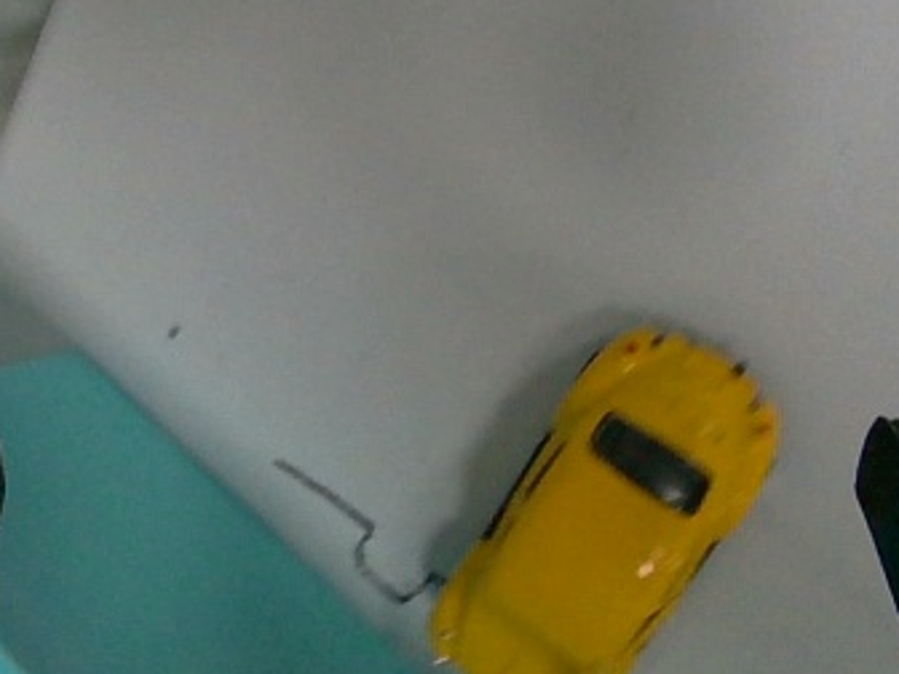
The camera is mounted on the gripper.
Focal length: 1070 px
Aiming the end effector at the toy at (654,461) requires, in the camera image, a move down.
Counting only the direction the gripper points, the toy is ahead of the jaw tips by 9.1 centimeters.
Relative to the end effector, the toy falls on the right.
